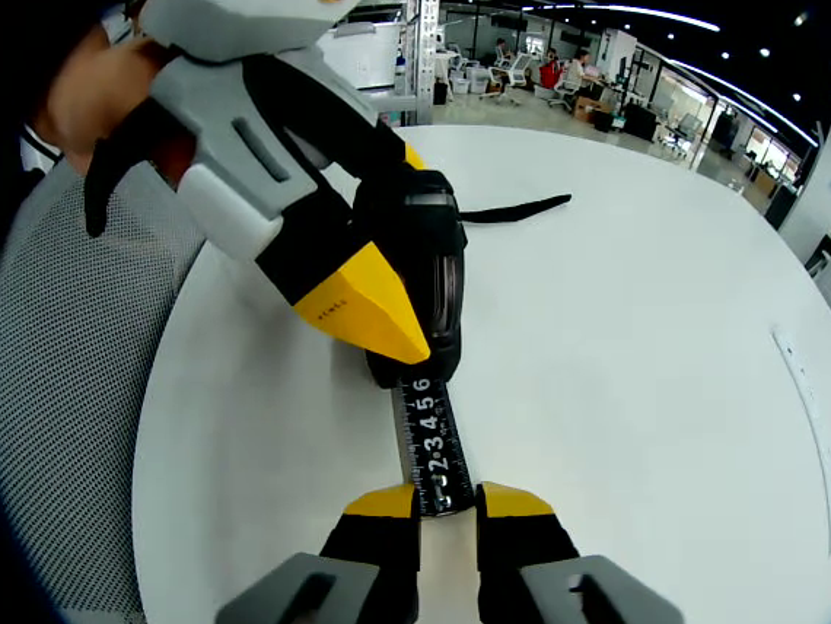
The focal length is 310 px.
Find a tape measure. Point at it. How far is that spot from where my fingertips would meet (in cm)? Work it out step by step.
Where the fingertips would meet: pixel (461, 480), depth ≈ 12.5 cm
Tape measure: pixel (432, 446), depth ≈ 12.7 cm
Forward = object depth - fingertip depth = 12.7 - 12.5 = 0.2 cm
Right of the fingertips ≈ -1.3 cm
Down from the fingertips ≈ -1.6 cm
Distance = sqrt(forward^2 + right^2 + down^2) = sqrt(0.2^2 + (-1.3)^2 + (-1.6)^2) = 2.1 cm
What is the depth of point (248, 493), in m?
0.114
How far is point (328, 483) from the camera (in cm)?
12.4
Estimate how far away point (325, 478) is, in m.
0.124
